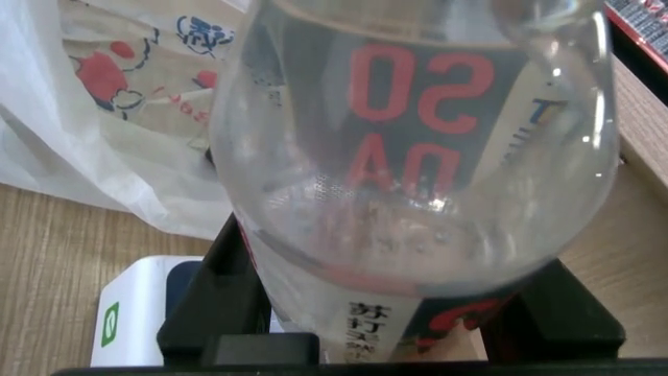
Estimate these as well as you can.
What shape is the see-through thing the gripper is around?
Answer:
Rounded, roughly cylindrical.
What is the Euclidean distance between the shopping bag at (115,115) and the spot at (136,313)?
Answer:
~163 millimetres
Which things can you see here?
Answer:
A bottle, a plastic bag, black gripper fingers, a white device and a wooden surface.
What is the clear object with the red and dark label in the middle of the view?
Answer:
It is a clear plastic bottle of soda water.
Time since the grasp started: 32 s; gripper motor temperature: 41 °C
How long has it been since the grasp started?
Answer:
32 s
